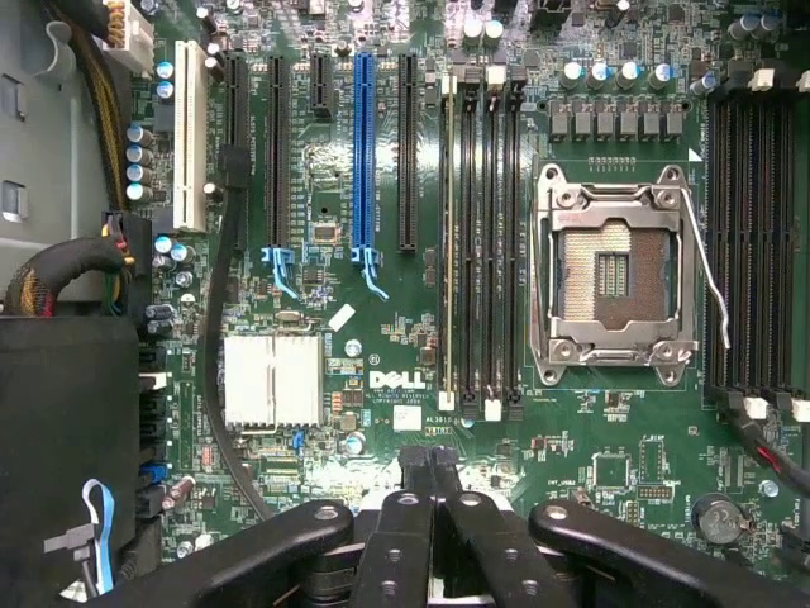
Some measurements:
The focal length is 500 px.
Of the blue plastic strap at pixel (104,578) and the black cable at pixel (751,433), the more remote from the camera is the black cable.
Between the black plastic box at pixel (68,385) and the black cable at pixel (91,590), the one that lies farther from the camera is the black plastic box.
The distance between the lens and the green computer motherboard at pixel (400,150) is 226mm.
